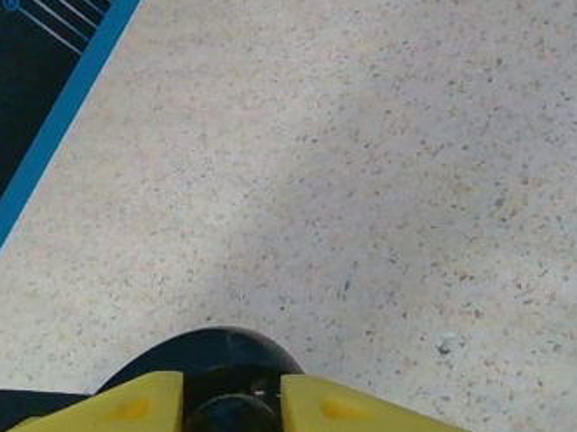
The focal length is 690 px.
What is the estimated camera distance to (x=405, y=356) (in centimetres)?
32.1

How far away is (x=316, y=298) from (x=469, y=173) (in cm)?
10.1

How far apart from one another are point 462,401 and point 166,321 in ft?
0.660

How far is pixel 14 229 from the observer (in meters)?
0.625

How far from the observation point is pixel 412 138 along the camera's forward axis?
1.238ft

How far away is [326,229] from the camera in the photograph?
386 mm

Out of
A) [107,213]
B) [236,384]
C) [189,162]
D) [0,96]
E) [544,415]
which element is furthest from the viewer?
[0,96]

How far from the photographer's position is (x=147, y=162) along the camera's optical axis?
533 mm

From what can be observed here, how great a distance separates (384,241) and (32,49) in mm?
514

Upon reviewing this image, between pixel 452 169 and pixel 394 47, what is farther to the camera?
pixel 394 47

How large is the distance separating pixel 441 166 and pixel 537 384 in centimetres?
12.0

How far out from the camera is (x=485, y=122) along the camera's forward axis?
1.157 ft

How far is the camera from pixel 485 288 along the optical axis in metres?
0.312

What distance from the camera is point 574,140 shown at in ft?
1.045

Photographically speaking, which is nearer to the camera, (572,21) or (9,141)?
(572,21)

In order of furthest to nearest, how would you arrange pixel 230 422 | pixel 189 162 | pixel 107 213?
pixel 107 213
pixel 189 162
pixel 230 422

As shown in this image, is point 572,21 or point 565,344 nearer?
point 565,344

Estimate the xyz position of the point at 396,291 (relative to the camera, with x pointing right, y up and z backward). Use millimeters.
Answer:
(51, -36, -339)

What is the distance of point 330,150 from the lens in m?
0.413

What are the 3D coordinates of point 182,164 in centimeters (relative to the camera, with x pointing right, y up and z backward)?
(-7.9, 3.8, -50.2)

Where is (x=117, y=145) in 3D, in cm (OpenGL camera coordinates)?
(-14.7, 6.1, -57.6)

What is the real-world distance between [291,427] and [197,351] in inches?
1.37

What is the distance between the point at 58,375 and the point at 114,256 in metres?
0.091
